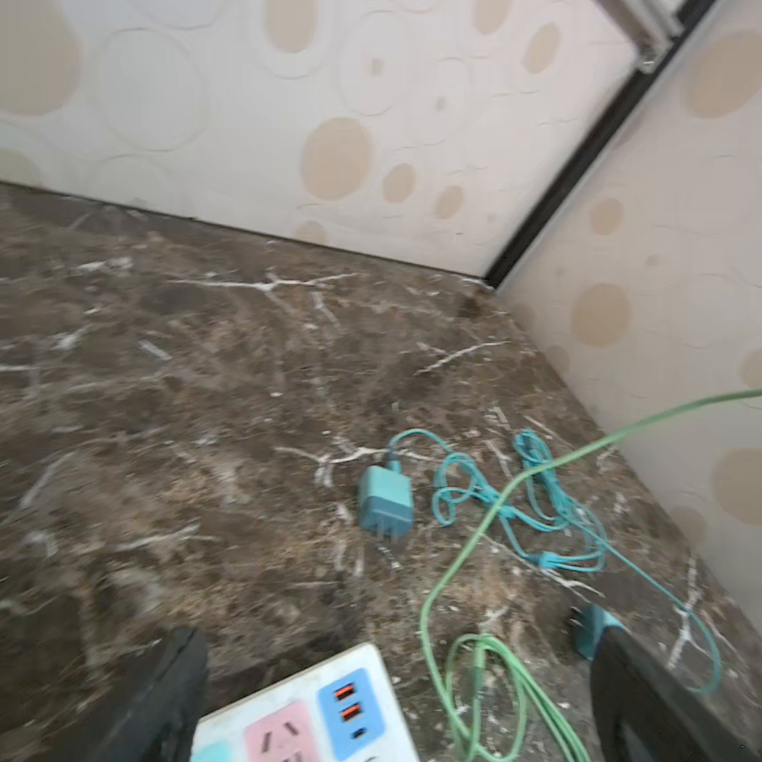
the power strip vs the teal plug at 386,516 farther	the teal plug
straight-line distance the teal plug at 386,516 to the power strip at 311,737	0.151 metres
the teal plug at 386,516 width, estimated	0.045 metres
